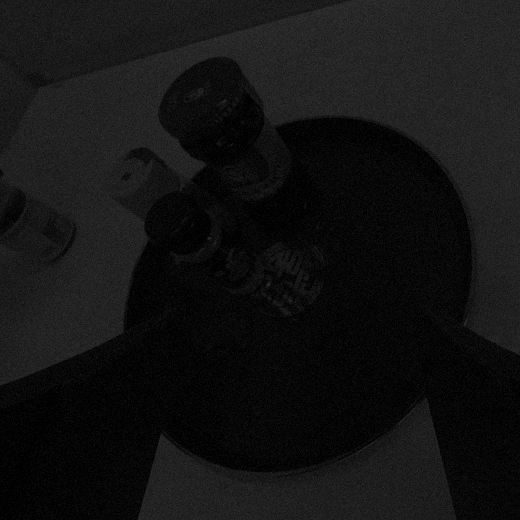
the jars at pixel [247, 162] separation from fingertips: 7.3 inches
